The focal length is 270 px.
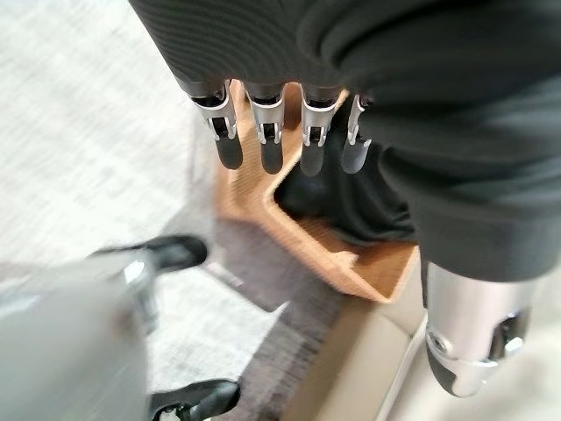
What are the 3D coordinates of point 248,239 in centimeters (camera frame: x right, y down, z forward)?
(-8.4, 3.0, 60.8)

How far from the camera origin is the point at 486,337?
0.244 ft

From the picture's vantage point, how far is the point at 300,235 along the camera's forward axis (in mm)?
383

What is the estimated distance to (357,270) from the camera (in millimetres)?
559

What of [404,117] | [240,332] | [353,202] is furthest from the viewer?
[240,332]

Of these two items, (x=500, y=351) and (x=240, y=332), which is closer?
(x=500, y=351)

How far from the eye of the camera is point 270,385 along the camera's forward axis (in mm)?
630

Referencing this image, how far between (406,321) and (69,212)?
24.22 inches

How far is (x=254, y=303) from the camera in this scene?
2.021 ft

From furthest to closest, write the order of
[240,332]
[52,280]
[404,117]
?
[240,332]
[52,280]
[404,117]

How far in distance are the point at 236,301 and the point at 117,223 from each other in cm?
27.9

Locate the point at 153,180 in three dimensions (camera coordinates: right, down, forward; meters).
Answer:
(-0.253, -0.088, 0.526)

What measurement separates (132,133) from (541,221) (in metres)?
0.590

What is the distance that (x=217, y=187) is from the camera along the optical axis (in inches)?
22.38

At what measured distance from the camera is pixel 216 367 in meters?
0.584

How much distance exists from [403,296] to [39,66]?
0.736 metres

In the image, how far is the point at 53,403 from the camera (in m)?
0.124

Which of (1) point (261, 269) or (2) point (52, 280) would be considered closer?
(2) point (52, 280)

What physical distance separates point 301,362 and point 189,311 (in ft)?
0.966

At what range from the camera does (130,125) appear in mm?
508

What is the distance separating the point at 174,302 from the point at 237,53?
0.557 m

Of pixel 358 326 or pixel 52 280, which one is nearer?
pixel 52 280

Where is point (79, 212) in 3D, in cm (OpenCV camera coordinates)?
(-36.0, -2.4, 47.9)
